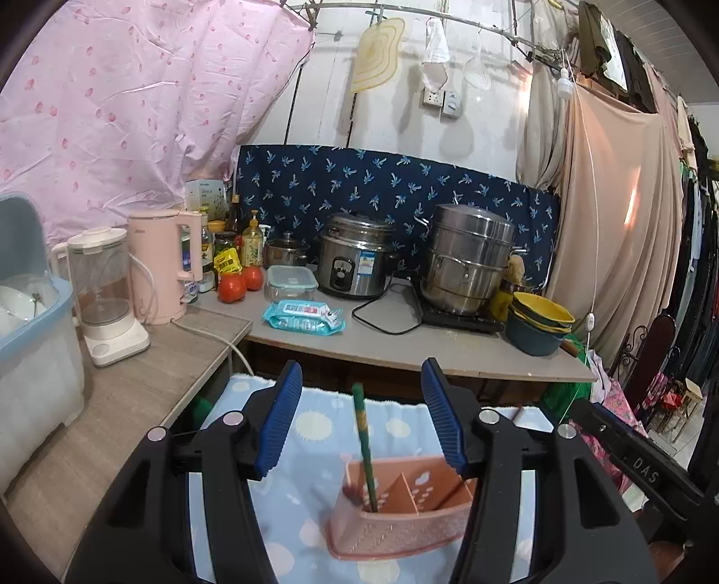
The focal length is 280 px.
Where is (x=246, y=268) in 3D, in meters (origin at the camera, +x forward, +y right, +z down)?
(0.842, -0.369, -0.075)

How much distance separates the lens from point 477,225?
722 mm

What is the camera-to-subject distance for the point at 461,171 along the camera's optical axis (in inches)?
39.13

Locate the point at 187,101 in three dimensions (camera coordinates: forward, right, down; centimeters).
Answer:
(60.3, -56.0, -61.7)

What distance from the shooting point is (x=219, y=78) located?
651mm

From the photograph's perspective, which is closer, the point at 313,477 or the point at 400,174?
the point at 313,477

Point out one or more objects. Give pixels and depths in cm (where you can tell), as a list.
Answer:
- green chopstick [362,435]
- blue dish bin [27,324]
- pink perforated utensil holder [400,517]: 16.3 cm
- rice cooker [356,256]: 84.3 cm
- counter [404,341]: 70.1 cm

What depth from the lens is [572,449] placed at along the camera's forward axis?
51 mm

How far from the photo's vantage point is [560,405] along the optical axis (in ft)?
2.494

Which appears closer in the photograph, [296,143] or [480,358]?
[480,358]

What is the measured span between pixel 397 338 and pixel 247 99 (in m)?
1.045

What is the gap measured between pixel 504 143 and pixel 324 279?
1.048 meters

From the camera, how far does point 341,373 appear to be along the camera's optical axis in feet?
2.270

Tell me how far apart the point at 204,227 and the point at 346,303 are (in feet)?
1.766

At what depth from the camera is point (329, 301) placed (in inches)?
33.72

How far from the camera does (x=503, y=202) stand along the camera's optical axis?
3.359 ft

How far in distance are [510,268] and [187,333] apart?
0.994m

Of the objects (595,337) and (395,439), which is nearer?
(395,439)
